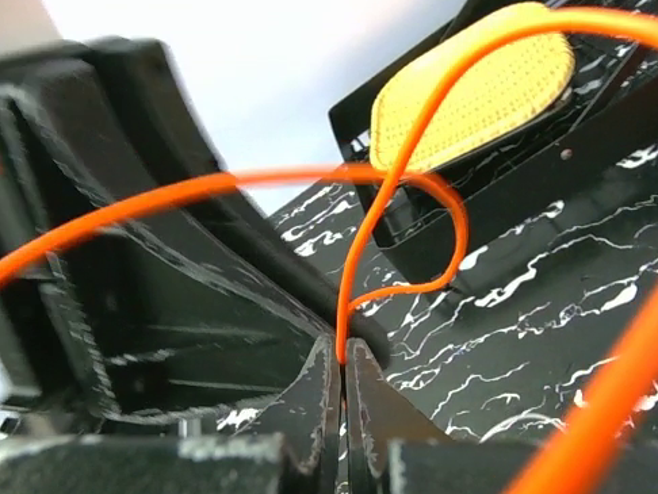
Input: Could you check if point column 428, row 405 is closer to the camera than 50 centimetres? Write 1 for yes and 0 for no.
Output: 1
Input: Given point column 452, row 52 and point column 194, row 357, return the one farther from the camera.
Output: Point column 452, row 52
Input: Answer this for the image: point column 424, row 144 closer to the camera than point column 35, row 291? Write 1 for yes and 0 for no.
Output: 0
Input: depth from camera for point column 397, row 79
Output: 59.9 centimetres
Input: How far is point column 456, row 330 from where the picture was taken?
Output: 41.1 centimetres
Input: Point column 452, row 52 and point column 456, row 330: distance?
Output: 31.7 centimetres
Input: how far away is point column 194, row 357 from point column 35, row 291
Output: 4.4 centimetres
